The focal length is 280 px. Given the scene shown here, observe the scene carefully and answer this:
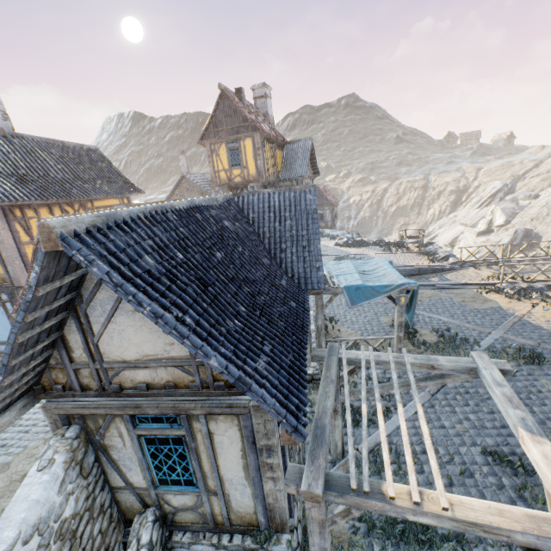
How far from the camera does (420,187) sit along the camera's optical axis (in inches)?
2625

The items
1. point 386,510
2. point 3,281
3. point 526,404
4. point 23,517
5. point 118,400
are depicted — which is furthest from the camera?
point 3,281

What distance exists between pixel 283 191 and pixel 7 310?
458 inches

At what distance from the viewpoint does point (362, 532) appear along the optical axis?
5379 millimetres

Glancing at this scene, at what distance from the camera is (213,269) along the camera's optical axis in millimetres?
5203

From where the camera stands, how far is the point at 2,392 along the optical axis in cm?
397

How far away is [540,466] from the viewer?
3340 millimetres

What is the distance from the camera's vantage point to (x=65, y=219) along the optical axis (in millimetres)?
3111

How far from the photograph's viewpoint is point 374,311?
46.0ft

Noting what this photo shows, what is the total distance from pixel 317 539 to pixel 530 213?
46591mm

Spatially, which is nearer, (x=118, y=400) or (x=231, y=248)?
(x=118, y=400)

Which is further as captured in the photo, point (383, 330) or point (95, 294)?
point (383, 330)

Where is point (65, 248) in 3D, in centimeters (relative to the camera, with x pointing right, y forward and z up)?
(-229, 302, 30)

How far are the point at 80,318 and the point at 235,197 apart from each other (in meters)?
7.03

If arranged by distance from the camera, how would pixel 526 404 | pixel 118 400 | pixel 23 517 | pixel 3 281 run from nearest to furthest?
pixel 23 517 → pixel 118 400 → pixel 526 404 → pixel 3 281

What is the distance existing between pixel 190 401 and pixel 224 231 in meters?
4.08

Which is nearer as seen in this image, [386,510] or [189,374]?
[386,510]

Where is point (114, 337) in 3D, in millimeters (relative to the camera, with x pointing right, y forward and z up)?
(-2552, 4379, -978)

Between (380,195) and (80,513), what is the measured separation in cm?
7664

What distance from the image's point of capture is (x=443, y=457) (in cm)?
660

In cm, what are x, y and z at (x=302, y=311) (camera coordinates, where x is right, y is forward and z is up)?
(68, 695, -90)

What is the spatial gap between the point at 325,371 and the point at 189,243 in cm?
355

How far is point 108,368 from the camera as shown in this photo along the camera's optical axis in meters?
4.61
